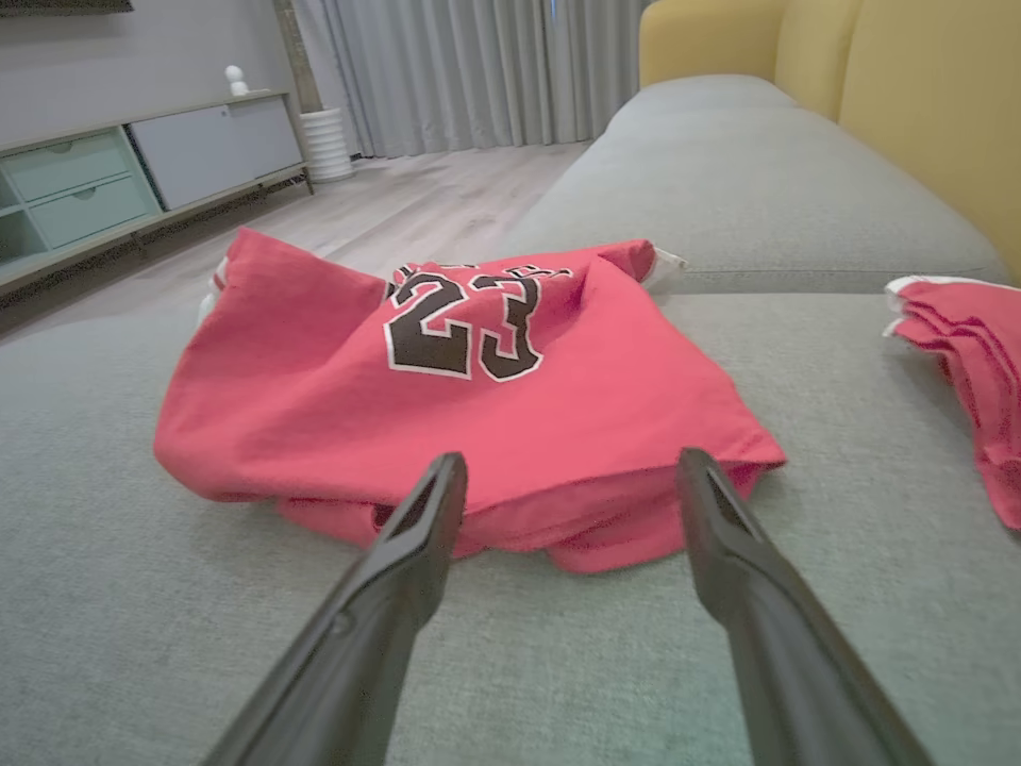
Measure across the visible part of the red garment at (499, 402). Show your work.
Physical size ≈ 24.2 cm
Opposite edges: (167, 393), (747, 410)
Size in the image = √((747 - 167)² + (410 - 393)²) = 580 px
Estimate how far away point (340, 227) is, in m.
2.119
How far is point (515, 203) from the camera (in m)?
2.163
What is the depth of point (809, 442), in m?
0.228
